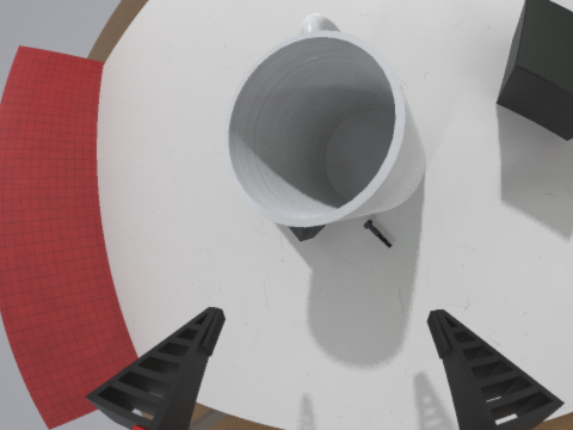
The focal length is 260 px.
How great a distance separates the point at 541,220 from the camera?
0.109 metres

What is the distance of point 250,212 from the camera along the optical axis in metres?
0.234

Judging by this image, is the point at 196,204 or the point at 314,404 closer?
the point at 314,404

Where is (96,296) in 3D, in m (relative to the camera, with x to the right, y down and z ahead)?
(-0.393, 0.161, 0.426)

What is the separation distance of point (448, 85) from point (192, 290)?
12.67 inches

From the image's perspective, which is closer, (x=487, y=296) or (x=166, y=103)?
(x=487, y=296)

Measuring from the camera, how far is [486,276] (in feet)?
0.433

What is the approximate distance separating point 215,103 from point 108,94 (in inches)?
16.86

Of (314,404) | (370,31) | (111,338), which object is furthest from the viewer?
(111,338)

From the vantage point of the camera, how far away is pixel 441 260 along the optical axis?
0.490 ft

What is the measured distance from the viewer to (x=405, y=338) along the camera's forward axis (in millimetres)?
164

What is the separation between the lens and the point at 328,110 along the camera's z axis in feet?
0.510

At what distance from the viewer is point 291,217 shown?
9.2cm

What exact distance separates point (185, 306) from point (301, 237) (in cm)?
21.3

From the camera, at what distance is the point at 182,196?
0.292 meters

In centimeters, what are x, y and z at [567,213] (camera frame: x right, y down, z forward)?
(17.5, -0.1, 9.7)

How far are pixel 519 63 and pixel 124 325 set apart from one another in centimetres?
66.5
